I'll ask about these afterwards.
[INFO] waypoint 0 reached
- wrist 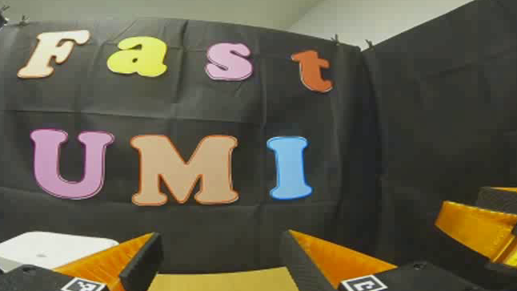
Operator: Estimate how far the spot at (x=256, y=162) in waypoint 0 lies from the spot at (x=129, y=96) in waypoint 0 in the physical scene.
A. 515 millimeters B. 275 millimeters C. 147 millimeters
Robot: A.
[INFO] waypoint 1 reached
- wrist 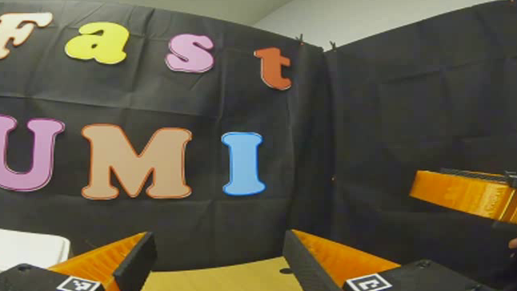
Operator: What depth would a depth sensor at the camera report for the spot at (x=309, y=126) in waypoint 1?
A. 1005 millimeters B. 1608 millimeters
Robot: A.
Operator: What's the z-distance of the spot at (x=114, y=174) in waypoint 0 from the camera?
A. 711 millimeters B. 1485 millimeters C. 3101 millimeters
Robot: A.
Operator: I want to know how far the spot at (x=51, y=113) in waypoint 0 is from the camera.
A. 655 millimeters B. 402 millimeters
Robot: A.
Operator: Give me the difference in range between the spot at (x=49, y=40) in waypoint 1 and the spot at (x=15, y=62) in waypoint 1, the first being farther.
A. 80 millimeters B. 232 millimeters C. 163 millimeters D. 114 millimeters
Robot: A.
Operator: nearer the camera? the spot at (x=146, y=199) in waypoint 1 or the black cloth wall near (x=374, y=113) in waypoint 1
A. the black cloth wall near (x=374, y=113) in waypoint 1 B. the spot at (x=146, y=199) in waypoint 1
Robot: B.
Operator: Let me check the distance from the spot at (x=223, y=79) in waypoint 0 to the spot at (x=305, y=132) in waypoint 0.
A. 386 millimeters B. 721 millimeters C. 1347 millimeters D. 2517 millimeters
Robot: A.
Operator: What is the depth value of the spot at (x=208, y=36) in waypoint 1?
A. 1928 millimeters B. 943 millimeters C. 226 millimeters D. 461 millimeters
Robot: B.
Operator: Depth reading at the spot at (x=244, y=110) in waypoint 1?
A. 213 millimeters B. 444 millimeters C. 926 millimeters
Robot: C.
